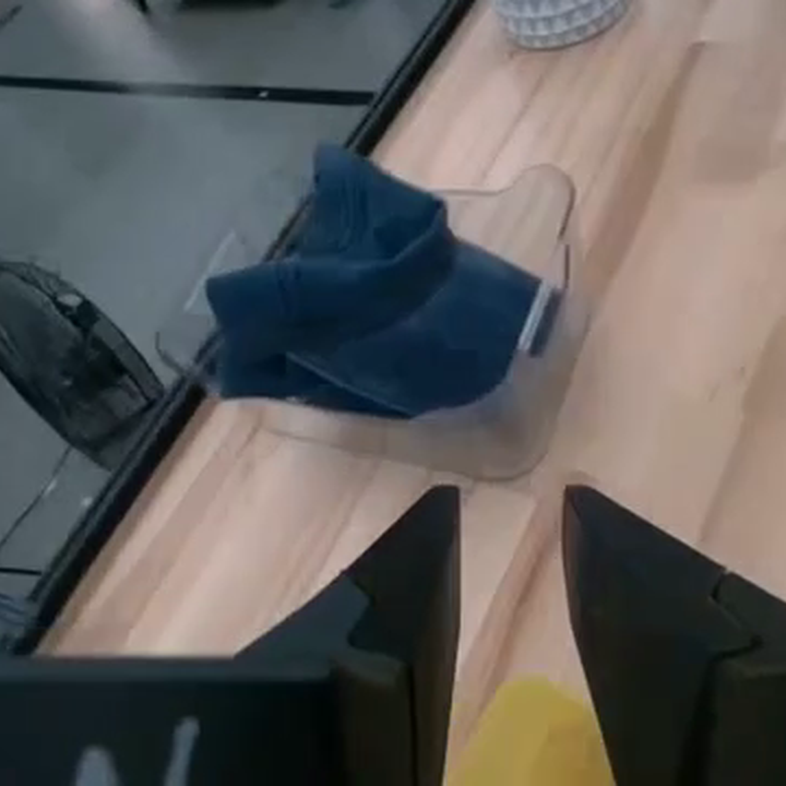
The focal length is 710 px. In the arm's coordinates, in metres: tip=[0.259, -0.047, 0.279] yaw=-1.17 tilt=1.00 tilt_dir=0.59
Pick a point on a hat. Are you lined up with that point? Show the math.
Hat: pixel (372, 306)
Going straight down, the gripper lands at: (645, 774)
Offset right in the picture ~ -0.106 m
Offset up in the picture ~ 0.221 m
Picture right, in the arm's axes = (cos(yaw), sin(yaw)) = (cos(-1.17), sin(-1.17)) = (0.390, -0.921)
Picture up, in the arm's axes = (-sin(yaw), cos(yaw)) = (0.921, 0.390)
Move = offset right * picture right + offset up * picture up = -0.106 * (0.390, -0.921) + 0.221 * (0.921, 0.390) = (0.162, 0.184) m
New position = tip + move = (0.259, -0.047) + (0.162, 0.184) = (0.421, 0.137) m
Distance to move = sqrt(0.162**2 + 0.184**2) = 0.245 m
Lined up (within 0.02 m)? 0.245 >= 0.02, so no
